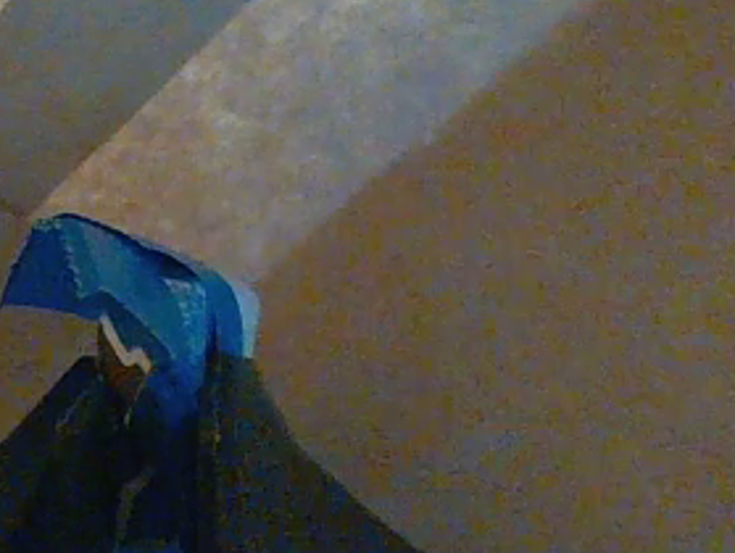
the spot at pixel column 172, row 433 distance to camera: 12.7 centimeters.
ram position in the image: No ram in this image.
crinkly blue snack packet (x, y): column 138, row 301
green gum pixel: Not in view.
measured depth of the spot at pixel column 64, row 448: 10.2 centimeters.
